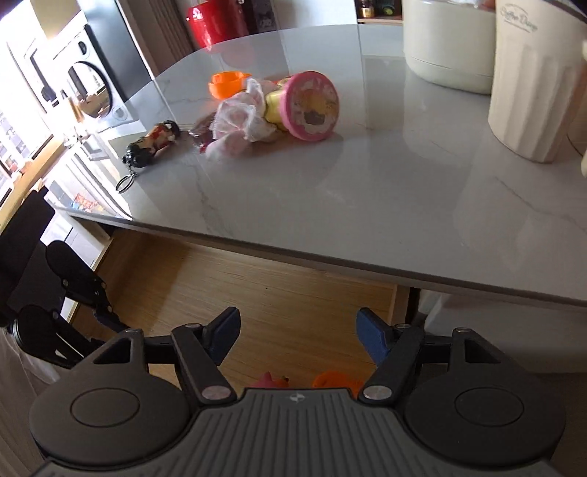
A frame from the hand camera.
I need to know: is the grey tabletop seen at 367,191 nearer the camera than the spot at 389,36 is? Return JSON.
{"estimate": true}
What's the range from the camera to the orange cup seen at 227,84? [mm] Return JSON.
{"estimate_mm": 322}
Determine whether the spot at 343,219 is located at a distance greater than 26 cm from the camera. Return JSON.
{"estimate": false}
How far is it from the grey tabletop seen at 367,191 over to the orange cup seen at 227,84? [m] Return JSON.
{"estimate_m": 0.260}
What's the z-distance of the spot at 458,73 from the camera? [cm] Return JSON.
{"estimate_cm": 24.5}
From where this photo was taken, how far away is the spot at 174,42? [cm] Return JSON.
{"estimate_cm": 111.6}
